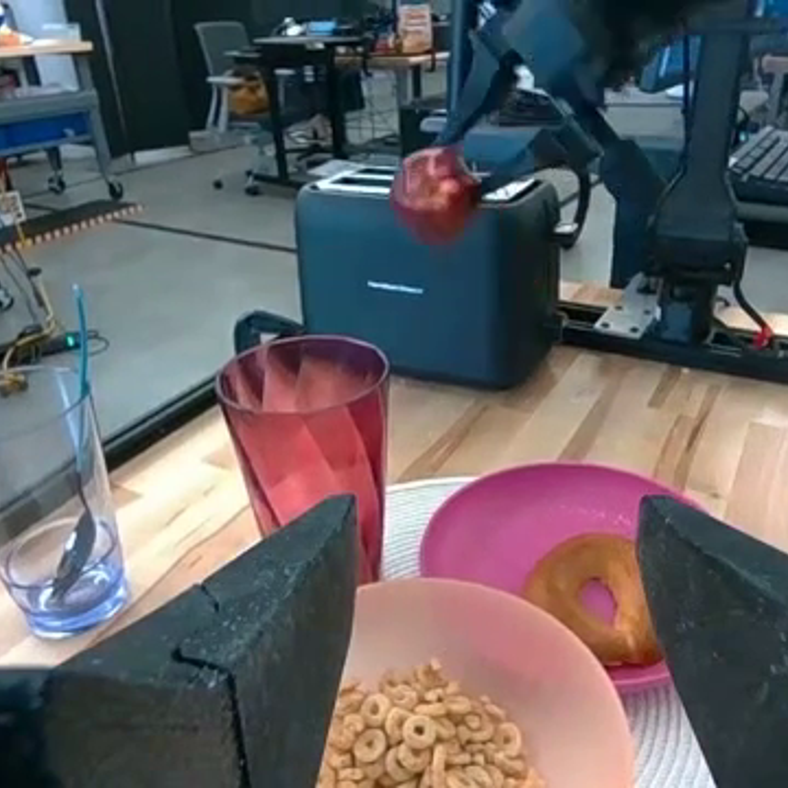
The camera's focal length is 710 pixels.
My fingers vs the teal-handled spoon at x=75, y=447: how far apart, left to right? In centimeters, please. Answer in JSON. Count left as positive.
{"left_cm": 20.9}
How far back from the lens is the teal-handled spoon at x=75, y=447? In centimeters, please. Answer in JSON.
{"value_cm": 38.7}
